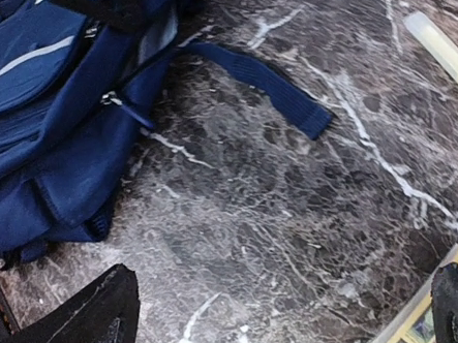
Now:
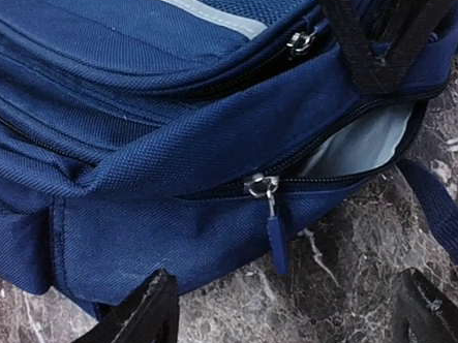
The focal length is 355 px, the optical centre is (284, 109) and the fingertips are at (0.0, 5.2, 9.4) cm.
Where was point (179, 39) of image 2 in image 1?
[43, 66]
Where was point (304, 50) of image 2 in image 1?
[95, 33]
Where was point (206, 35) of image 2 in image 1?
[53, 56]
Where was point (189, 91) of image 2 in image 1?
[55, 82]
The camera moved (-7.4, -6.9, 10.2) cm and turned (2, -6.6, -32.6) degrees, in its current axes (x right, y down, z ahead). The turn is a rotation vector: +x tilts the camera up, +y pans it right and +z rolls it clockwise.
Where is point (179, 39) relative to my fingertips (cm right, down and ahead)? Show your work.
Same point in image 1: (43, 66)
Lens distortion: too large to triangulate
Depth by eye ≈ 12.5 cm
Right of the camera ≈ -3.9 cm
Down from the camera ≈ -2.6 cm
From the fingertips = (right, down, depth) - fingertips = (-3.9, -2.6, 12.5) - (0.0, 5.2, 9.4) = (-3.9, -7.8, 3.1) cm
Between the fingers? no
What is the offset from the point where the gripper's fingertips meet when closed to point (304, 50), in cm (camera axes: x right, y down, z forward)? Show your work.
Same point in image 1: (95, 33)
Lens distortion: too large to triangulate
Depth by eye ≈ 13.6 cm
Right of the camera = (x - centre x) · depth / focal length = (304 - 284) · 13.6 / 355 = 0.8 cm
Down from the camera = (y - centre y) · depth / focal length = (50 - 109) · 13.6 / 355 = -2.3 cm
From the fingertips = (right, down, depth) - fingertips = (0.8, -2.3, 13.6) - (0.0, 5.2, 9.4) = (0.8, -7.5, 4.2) cm
Between the fingers? no
